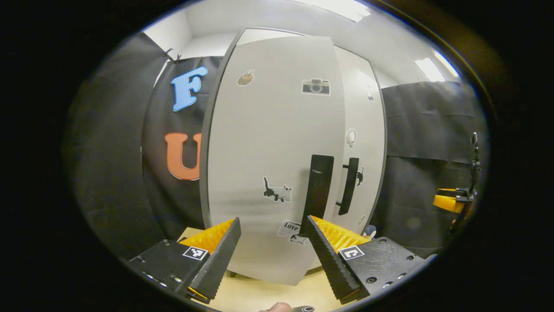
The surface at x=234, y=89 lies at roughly 23.7 cm from the camera.
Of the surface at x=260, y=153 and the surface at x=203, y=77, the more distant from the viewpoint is the surface at x=203, y=77.
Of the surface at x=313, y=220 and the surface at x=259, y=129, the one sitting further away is the surface at x=259, y=129.
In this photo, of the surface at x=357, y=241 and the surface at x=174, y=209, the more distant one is the surface at x=174, y=209.
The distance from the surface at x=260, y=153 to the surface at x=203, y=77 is 83.1 cm.
